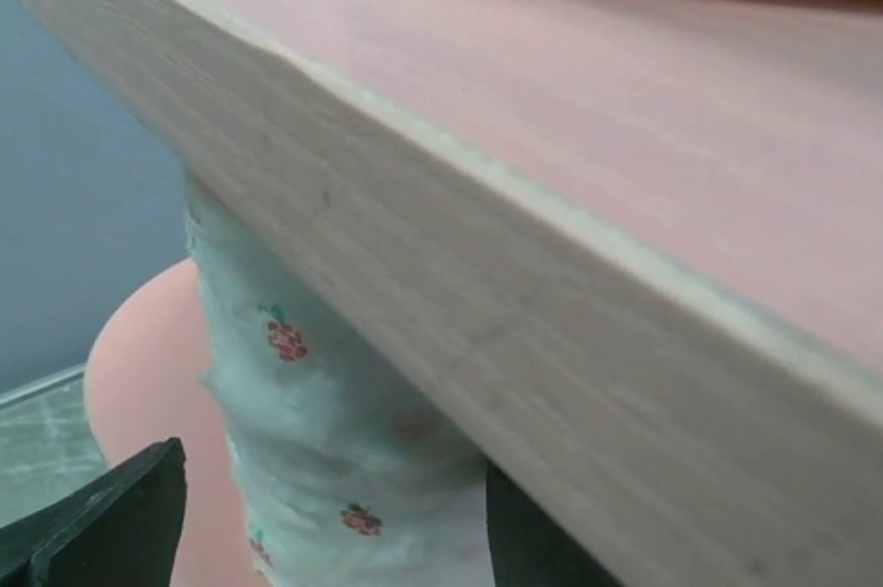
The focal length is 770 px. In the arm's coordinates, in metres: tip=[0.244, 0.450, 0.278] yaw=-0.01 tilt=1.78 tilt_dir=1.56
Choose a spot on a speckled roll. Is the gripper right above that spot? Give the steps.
Speckled roll: at (340, 472)
Spot straight below the gripper: (331, 459)
Gap right in the picture ≈ 0.002 m
Gap up in the picture ≈ -0.002 m
Picture right, in the arm's axes = (cos(yaw), sin(yaw)) = (cos(-0.01), sin(-0.01)) = (1.000, -0.010)
Picture up, in the arm's axes = (-sin(yaw), cos(yaw)) = (0.010, 1.000)
Move = gap right · picture right + gap up · picture up = 0.002 · (1.000, -0.010) + (-0.002) · (0.010, 1.000) = (0.002, -0.002) m
Goal = tip + move = (0.244, 0.450) + (0.002, -0.002) = (0.246, 0.448) m
Length of the move = √(0.002² + (-0.002)²) = 0.003 m
Lined up (within 0.02 m)? 0.003 < 0.02, so yes
